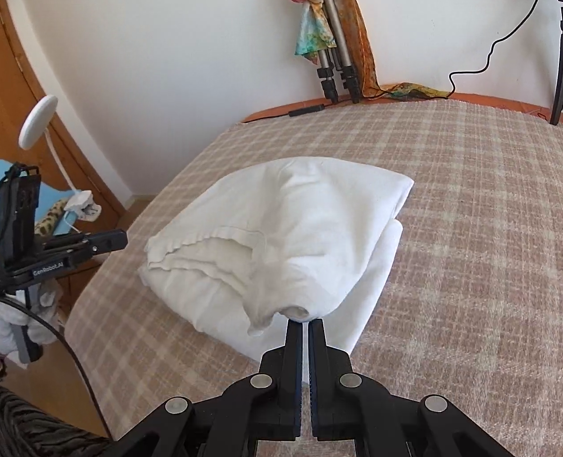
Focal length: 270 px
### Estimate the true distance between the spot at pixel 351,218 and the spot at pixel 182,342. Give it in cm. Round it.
17 centimetres

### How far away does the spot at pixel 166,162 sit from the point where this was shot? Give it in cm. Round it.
109 centimetres

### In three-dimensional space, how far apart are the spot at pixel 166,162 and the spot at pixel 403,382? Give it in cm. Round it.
118 centimetres

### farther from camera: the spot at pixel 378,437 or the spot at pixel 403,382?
the spot at pixel 403,382

